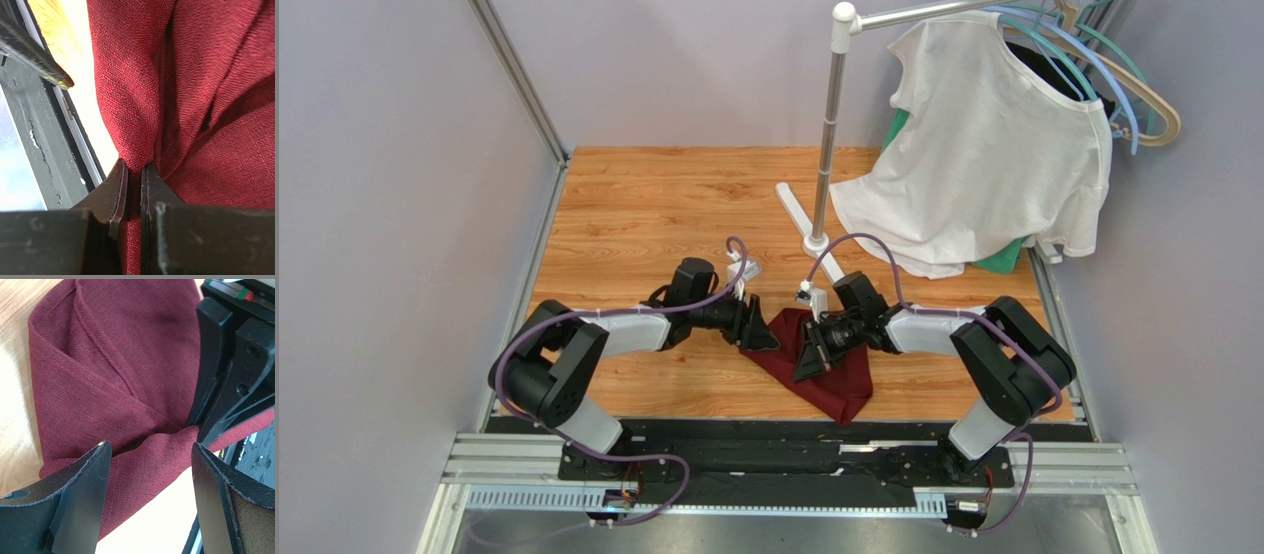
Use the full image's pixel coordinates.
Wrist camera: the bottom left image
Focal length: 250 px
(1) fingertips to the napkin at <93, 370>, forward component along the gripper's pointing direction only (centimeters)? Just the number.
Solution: 6.0
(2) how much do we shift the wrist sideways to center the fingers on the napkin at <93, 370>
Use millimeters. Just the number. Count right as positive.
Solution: -42
